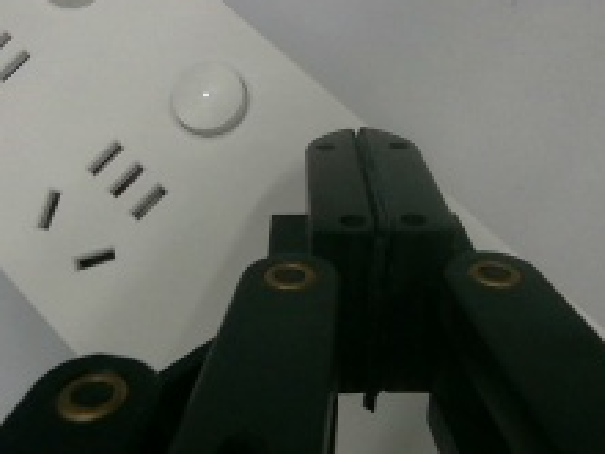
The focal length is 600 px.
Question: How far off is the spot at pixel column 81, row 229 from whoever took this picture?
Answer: ~11.4 cm

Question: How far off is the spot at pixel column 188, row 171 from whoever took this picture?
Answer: ~11.4 cm

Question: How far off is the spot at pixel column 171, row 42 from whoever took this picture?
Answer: ~12.0 cm

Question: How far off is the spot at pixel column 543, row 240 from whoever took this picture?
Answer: ~13.5 cm

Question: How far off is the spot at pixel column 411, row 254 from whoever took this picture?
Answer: ~8.1 cm

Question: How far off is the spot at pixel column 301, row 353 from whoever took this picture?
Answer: ~6.3 cm

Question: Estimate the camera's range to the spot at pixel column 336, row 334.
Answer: ~6.8 cm

